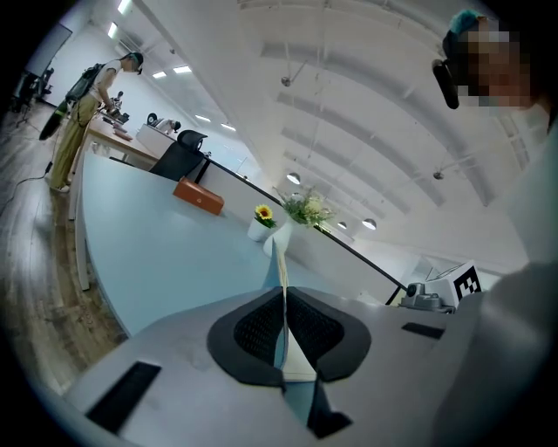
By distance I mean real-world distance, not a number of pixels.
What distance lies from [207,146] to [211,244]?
597.2 centimetres

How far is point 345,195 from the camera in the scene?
195.25 inches

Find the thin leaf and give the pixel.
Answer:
[277,262]

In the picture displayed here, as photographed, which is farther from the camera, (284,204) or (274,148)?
(274,148)

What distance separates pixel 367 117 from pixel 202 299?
12.246ft

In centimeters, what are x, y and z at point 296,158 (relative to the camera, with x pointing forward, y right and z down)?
(490.1, 59.7, -255.4)

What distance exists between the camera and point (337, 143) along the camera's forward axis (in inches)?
131.53

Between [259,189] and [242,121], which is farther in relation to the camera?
[242,121]

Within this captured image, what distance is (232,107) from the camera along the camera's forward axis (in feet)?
7.254

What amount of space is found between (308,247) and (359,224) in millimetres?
5475

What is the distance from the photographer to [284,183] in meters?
5.880

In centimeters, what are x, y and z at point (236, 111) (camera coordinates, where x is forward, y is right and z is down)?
(236.0, -101.5, -251.5)

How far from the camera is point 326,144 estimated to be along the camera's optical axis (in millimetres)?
3626

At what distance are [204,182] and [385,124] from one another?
3.494 meters

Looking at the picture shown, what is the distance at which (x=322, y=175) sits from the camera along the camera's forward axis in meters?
4.940

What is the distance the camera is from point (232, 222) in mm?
710

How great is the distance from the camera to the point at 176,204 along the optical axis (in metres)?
0.431

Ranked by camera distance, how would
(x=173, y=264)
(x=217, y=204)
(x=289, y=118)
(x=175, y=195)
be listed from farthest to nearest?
(x=289, y=118), (x=217, y=204), (x=175, y=195), (x=173, y=264)
